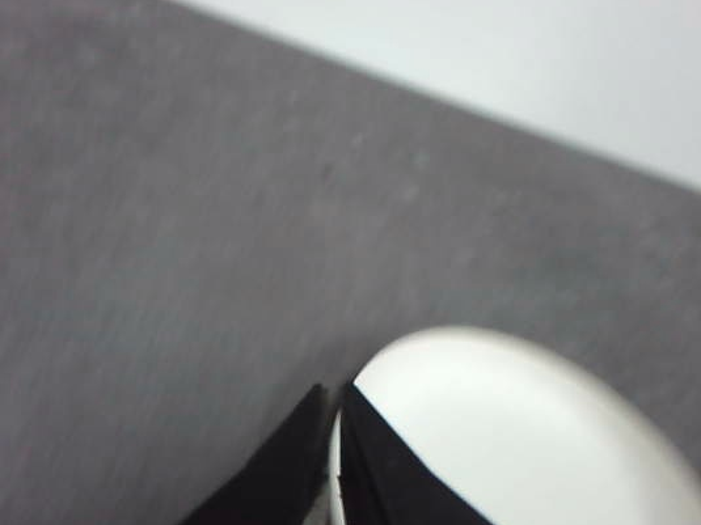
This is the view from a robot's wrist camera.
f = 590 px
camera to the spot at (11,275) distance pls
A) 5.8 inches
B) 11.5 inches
B

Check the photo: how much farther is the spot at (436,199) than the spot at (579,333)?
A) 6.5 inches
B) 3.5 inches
B

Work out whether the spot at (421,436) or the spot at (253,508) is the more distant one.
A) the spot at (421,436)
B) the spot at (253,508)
A

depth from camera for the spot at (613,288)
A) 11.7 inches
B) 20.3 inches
B

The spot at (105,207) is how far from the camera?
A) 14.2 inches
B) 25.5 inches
A

